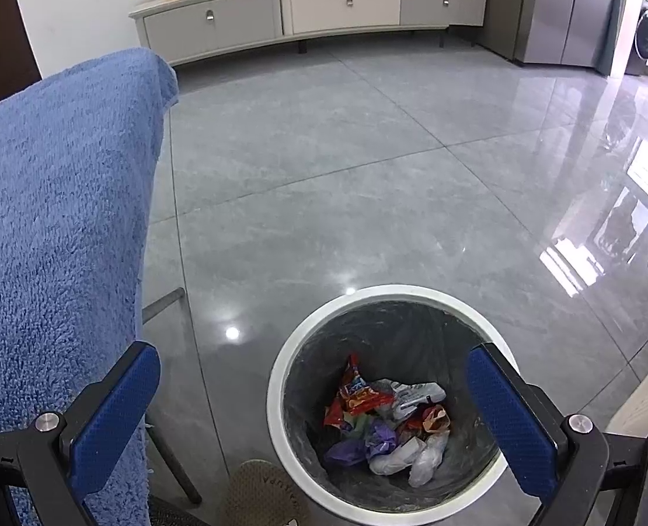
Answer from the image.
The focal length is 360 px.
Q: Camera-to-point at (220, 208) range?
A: 83.8 centimetres.
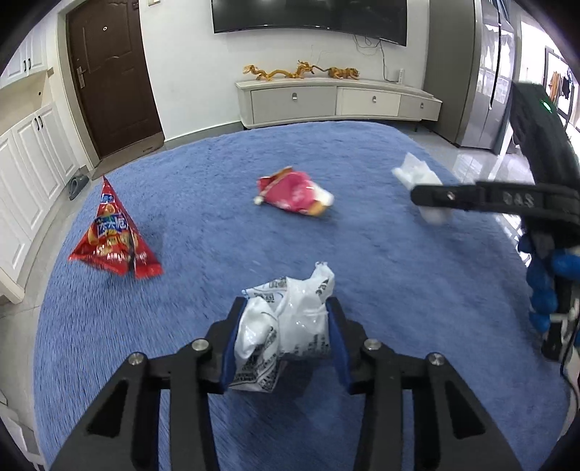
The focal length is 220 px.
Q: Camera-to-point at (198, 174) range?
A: 25.9 centimetres.
